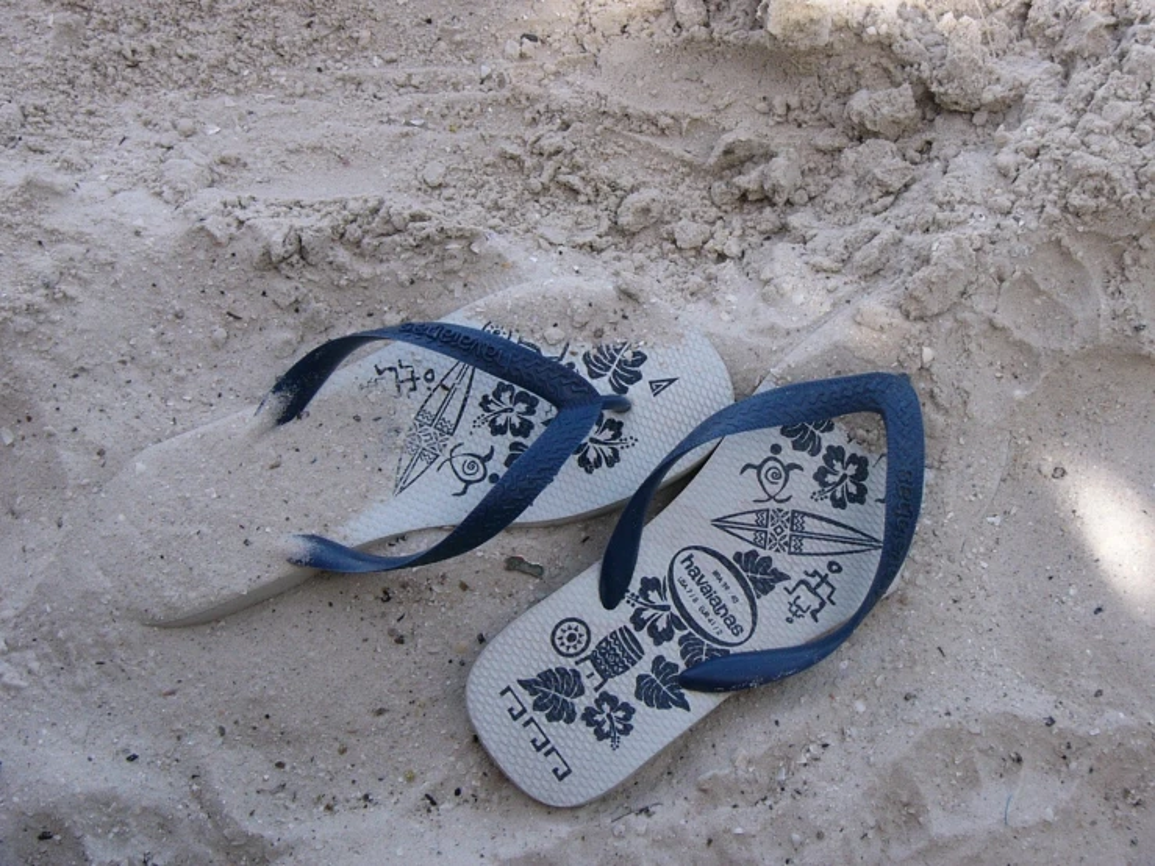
Can you tell how far the white flip flop seen at (413, 446) is from the camera? A rough figure will do.
=> It's about 53 cm away.
Depth of the blue rubber strap seen at (508, 485) from the viewer? A rough figure will do.
=> The depth is 50 cm.
how far is the white flip flop seen at (413, 446) from the blue rubber strap seen at (508, 485) in real life
A rough figure will do.
=> Roughly 5 cm.
does the camera sit more than 95 cm from the point at (1088, 458)
Write 1 for yes and 0 for no.
=> 0
How far back from the lens is the point at (696, 588)? A rough figure will do.
=> Maybe 52 cm.
the depth at the point at (408, 83)? A rough figure will do.
=> It's roughly 58 cm from the lens.
how far away is the point at (590, 549) from the point at (696, 588)
A rough figure will do.
=> Somewhere around 5 cm.
